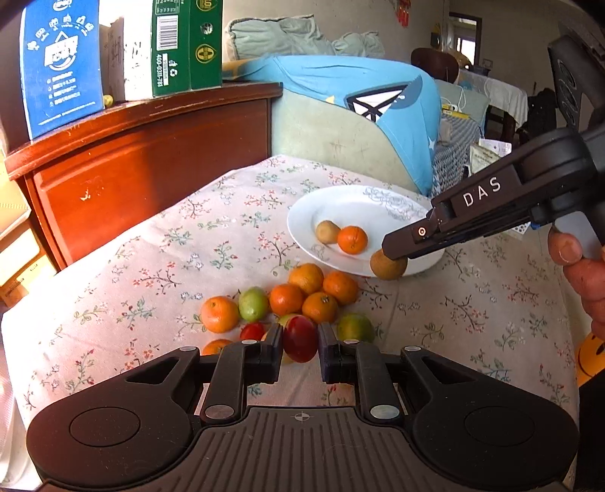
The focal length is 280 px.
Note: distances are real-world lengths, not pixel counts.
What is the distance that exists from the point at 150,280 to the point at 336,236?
214mm

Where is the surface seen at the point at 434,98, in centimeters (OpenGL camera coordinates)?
(20.7, 25.8, -35.6)

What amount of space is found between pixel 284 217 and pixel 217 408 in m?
0.336

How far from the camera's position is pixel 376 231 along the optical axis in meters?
0.352

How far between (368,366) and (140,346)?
0.691 ft

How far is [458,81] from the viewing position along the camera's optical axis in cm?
165.4

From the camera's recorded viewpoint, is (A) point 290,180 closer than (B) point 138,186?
No

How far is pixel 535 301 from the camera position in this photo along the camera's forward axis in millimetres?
264

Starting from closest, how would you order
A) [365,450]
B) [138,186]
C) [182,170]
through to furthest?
[365,450] < [138,186] < [182,170]

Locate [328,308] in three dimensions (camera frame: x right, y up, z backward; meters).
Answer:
(0.020, -0.039, -0.231)

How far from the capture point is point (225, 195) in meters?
0.424

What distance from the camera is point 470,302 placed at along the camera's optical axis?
0.267 metres

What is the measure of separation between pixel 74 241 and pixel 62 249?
2.5cm

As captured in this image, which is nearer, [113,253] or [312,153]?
[113,253]

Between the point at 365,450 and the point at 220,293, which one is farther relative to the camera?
the point at 220,293

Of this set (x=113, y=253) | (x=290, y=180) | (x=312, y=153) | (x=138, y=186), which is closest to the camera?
(x=113, y=253)

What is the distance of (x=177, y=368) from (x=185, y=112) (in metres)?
0.401

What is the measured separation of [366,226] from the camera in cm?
36.3

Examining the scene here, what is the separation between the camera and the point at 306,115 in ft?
1.594

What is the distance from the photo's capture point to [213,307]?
0.223 meters

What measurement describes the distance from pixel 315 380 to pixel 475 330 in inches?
6.58

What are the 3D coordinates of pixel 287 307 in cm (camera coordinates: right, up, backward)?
(-1.4, -3.8, -23.7)

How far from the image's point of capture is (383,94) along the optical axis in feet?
1.264
